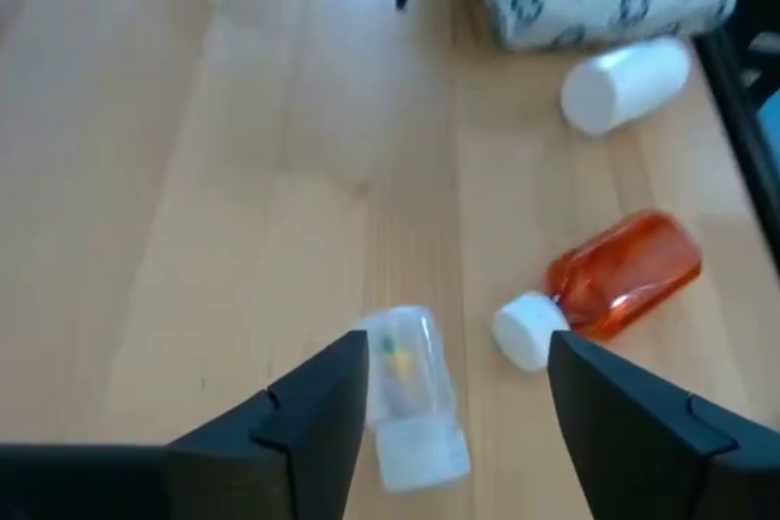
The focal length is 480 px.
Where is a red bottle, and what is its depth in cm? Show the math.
Pixel: (618, 274)
Endpoints: (598, 236), (649, 309)
Size in pixels = √((649 − 598)² + (309 − 236)²) = 89 px
Actual size ≈ 4.1 cm
Distance from the camera = focal length × actual size ÷ size in pixels = 480 × 4.1 ÷ 89 = 22.1 cm
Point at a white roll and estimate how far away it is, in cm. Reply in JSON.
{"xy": [624, 81], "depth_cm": 26.7}
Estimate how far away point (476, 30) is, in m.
0.315
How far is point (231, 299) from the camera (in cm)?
20.5
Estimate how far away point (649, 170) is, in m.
0.290
